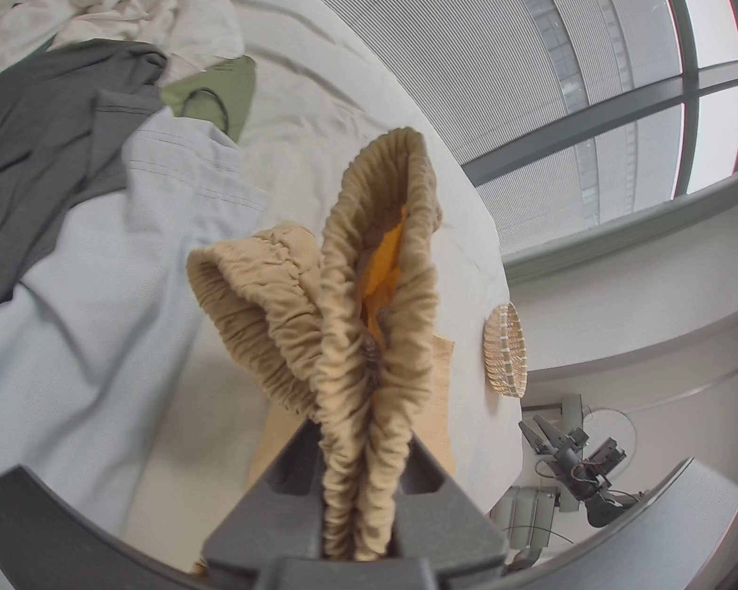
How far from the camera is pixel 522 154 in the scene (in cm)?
106.9

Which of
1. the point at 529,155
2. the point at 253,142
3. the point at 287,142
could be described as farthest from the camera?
the point at 529,155

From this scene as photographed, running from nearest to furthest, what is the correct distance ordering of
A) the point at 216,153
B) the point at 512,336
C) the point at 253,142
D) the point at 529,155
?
the point at 216,153, the point at 253,142, the point at 512,336, the point at 529,155

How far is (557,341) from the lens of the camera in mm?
1620

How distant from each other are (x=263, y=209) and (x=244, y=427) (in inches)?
7.55

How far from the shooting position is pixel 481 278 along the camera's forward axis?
0.790 metres

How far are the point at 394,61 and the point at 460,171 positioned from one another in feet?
1.989

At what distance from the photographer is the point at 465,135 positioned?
3.645ft

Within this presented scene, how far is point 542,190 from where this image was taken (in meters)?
1.246

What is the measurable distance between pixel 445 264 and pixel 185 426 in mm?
533

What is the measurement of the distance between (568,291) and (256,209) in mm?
2223

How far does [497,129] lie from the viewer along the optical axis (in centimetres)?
105.3

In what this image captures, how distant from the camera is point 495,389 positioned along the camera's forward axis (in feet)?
2.046

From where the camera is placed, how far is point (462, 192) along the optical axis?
0.938 metres

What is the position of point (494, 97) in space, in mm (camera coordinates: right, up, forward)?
(635, 946, 895)

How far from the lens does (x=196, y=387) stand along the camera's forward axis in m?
0.144

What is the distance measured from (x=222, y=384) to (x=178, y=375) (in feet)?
0.116

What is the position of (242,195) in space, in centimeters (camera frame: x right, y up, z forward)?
(-11.3, 8.8, 18.9)

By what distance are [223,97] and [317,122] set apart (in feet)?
0.547

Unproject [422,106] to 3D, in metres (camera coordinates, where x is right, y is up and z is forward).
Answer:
(0.280, 0.911, 0.978)

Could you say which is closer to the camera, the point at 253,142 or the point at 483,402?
the point at 253,142

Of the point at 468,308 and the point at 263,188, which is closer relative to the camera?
the point at 263,188

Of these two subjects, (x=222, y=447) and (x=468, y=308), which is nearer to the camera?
(x=222, y=447)
